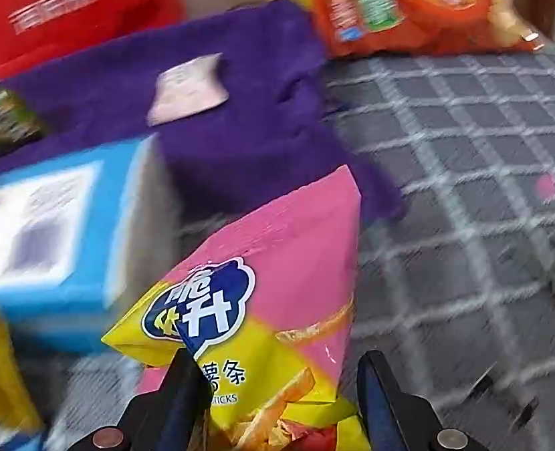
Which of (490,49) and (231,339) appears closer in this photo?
(231,339)

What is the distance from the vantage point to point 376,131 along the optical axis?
0.25m

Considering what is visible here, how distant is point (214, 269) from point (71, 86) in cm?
33.4

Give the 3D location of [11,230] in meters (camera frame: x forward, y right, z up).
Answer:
(0.164, -0.125, 0.000)

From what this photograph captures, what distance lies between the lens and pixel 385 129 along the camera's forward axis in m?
0.25

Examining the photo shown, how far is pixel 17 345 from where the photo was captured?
0.564 feet

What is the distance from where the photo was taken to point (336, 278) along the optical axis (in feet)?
0.33

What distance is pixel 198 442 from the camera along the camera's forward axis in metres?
0.09

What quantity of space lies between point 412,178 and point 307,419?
0.17 metres

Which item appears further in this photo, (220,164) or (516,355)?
(220,164)

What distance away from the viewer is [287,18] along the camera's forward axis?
308 mm

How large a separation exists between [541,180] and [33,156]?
376 mm

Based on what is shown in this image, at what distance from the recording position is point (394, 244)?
0.20 m

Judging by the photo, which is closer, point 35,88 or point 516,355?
point 516,355

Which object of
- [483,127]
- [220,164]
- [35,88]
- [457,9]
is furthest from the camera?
[35,88]

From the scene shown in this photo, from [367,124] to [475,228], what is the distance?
102 millimetres

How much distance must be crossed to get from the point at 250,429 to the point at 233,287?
0.120 feet

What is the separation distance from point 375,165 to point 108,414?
19.4 centimetres

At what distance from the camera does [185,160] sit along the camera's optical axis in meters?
0.21

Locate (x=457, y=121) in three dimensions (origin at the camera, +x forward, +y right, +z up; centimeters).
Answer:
(25.4, 12.1, 7.2)

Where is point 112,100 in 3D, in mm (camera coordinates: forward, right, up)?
(329, -144, 111)

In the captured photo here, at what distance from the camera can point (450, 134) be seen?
0.24m

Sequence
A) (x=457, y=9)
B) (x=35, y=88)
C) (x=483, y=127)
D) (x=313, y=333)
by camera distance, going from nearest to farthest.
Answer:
(x=313, y=333) < (x=483, y=127) < (x=457, y=9) < (x=35, y=88)
